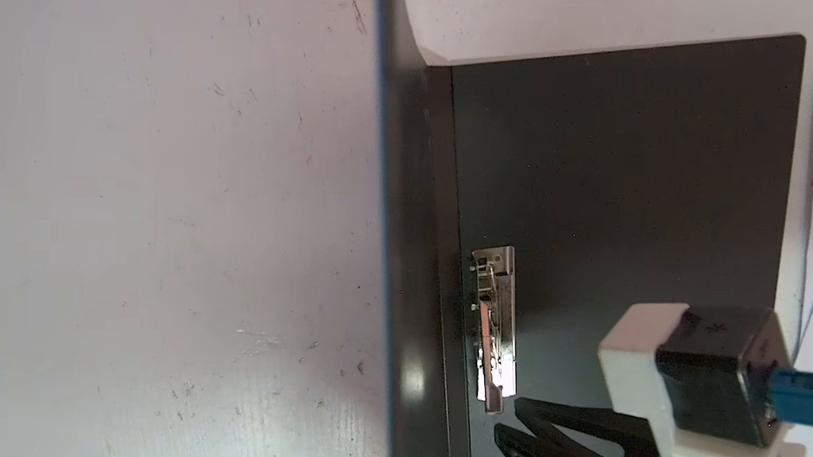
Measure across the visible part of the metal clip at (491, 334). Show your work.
Real size: about 10.8 cm
Edges: (491, 247), (492, 412)
Size in the image = sqrt((492 - 491)^2 + (412 - 247)^2) = 165 px
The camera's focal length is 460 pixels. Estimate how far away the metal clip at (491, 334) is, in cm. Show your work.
Distance = focal length * real size / size in the image = 460 * 10.8 / 165 = 30.1 cm
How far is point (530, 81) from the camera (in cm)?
27.4
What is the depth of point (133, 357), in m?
0.28
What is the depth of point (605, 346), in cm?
16.6
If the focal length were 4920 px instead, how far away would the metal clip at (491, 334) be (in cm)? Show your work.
Distance = focal length * real size / size in the image = 4920 * 10.8 / 165 = 322.0 cm
